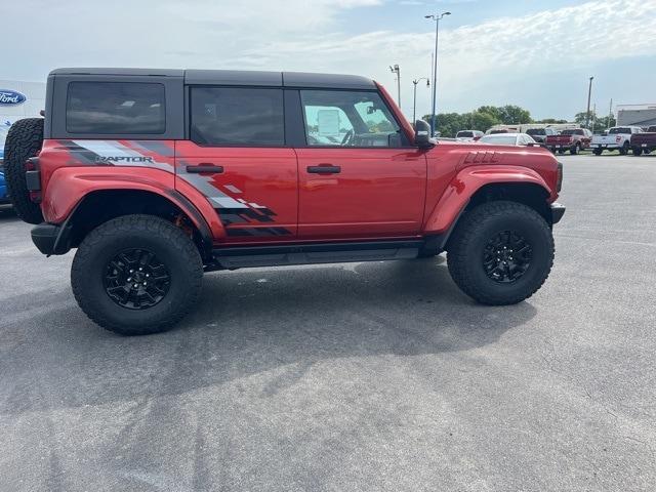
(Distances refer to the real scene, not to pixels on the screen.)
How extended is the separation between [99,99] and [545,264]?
155 inches

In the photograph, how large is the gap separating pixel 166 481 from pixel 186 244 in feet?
6.42

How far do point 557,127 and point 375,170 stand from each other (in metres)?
59.0

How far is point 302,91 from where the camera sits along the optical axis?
408 cm

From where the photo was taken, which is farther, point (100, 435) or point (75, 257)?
point (75, 257)

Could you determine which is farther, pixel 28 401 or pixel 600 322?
pixel 600 322

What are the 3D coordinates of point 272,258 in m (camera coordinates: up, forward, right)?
(-0.11, 4.14, -0.46)

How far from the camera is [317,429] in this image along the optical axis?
262 centimetres

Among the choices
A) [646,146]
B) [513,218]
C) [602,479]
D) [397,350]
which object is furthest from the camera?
[646,146]

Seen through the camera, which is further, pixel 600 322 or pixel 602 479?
pixel 600 322

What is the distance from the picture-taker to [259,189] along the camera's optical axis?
3900 mm

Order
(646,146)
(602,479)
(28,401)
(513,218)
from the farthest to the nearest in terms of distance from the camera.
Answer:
(646,146) > (513,218) > (28,401) > (602,479)

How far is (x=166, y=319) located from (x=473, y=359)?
7.54ft

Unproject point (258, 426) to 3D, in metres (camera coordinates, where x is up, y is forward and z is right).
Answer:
(-0.96, 2.65, -0.37)

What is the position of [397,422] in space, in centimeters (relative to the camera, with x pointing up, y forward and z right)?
(-95, 267, 37)

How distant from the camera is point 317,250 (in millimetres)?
4242

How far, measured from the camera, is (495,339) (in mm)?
3725

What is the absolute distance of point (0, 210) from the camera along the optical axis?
10234 millimetres

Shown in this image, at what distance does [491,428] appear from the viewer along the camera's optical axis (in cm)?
260

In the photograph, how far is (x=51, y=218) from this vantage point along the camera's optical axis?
3.66 meters

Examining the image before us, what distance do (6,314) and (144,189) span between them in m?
1.94

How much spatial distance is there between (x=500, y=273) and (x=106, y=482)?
3.50m

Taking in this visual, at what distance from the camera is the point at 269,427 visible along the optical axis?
264 centimetres
